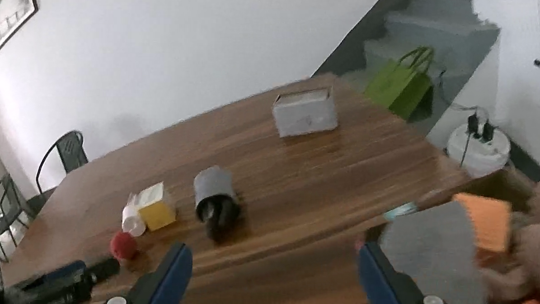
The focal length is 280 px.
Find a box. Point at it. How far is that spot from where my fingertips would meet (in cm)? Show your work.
Where the fingertips would meet: pixel (276, 250), depth ≈ 12.9 cm
Box: pixel (301, 113), depth ≈ 47.3 cm
Ahead = object depth − fingertip depth = 47.3 − 12.9 = 34.4 cm
Right of the fingertips ≈ 4.7 cm
Down from the fingertips ≈ -14.2 cm
Distance = √(ahead² + right² + down²) = √(34.4² + 4.7² + (-14.2)²) = 37.5 cm
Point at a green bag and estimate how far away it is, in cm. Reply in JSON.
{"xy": [398, 86], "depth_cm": 105.1}
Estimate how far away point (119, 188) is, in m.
0.550
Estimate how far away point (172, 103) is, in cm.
192.0
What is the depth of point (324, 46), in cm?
175.9
